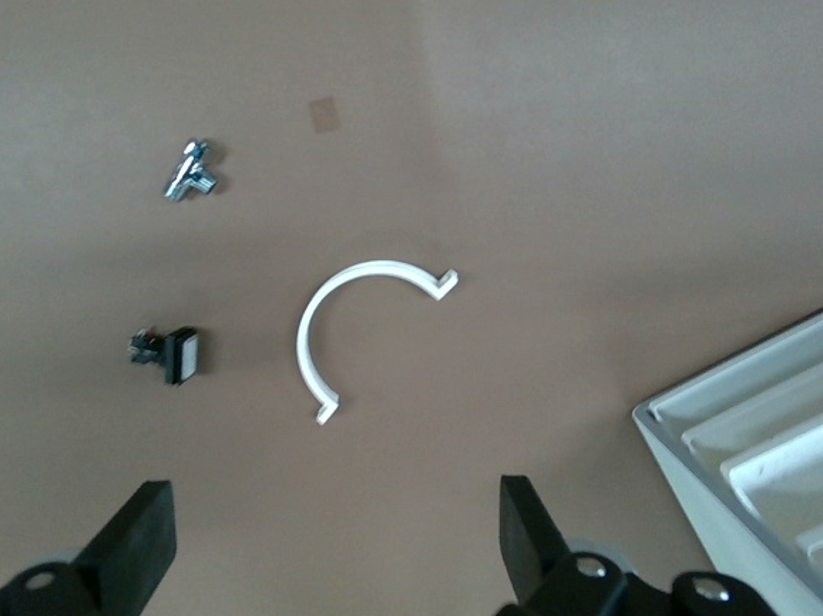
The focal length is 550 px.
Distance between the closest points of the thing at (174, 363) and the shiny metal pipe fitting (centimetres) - 12.4 centimetres
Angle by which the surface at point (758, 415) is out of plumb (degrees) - 31 degrees
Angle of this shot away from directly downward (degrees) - 16 degrees
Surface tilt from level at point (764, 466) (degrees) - 3 degrees
